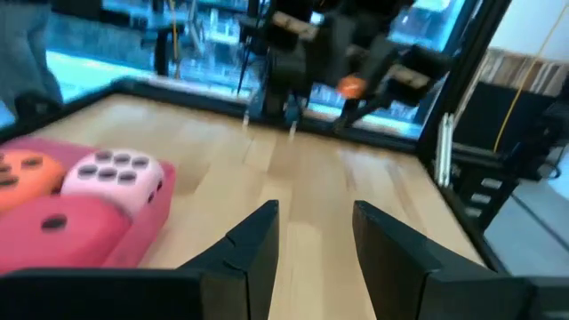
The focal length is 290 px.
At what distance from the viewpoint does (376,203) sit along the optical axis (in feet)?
1.602

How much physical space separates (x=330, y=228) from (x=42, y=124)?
49.9cm

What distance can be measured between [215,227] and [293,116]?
380 millimetres

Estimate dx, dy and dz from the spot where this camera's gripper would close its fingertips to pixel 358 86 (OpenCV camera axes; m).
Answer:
(0.054, -0.088, 0.148)

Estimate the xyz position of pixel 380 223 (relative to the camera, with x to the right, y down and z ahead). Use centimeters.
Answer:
(2.7, 1.8, 8.4)

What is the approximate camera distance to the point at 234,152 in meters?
0.529

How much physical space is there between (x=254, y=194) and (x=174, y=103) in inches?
13.92

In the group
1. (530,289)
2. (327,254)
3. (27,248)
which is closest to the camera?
(530,289)

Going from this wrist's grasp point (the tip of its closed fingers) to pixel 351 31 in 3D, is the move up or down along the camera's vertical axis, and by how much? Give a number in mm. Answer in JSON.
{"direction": "up", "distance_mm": 144}

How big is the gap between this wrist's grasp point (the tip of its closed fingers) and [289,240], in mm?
271

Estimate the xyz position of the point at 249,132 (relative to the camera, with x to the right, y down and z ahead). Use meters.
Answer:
(-0.080, -0.066, 0.614)

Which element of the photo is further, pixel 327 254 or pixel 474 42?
pixel 474 42

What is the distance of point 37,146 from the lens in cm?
32.4

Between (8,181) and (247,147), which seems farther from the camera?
(247,147)

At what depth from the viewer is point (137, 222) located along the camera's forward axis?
259mm

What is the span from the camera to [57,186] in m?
0.275

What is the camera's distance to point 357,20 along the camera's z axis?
0.275 metres

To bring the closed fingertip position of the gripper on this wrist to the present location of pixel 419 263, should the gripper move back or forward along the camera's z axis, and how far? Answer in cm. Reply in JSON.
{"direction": "back", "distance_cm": 4.8}

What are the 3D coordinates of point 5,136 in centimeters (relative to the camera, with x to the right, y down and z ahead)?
(-41.4, -3.9, 42.0)

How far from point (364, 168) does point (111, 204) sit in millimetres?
457

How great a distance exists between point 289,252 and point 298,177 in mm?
175

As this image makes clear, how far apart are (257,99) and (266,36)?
0.414 meters

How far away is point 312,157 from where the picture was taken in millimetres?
580

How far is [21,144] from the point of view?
0.323 m

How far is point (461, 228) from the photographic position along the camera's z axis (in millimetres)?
477

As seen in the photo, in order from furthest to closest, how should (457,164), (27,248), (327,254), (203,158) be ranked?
(457,164) → (203,158) → (327,254) → (27,248)
